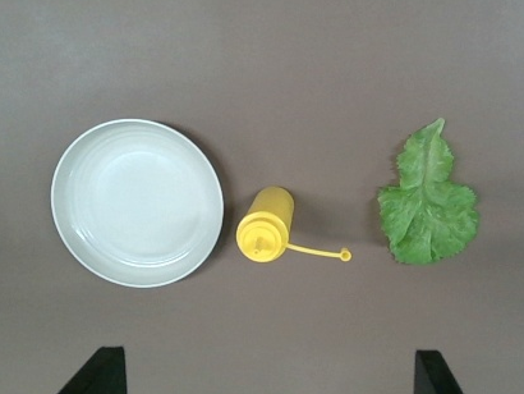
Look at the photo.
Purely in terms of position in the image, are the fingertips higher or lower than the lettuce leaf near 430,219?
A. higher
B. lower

B. lower

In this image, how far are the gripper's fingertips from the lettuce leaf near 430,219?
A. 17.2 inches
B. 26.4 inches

A. 17.2 inches

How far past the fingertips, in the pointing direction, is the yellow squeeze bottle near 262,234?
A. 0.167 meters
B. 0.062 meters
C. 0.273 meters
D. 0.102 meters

C. 0.273 meters

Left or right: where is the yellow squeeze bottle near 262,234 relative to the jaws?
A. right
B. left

B. left

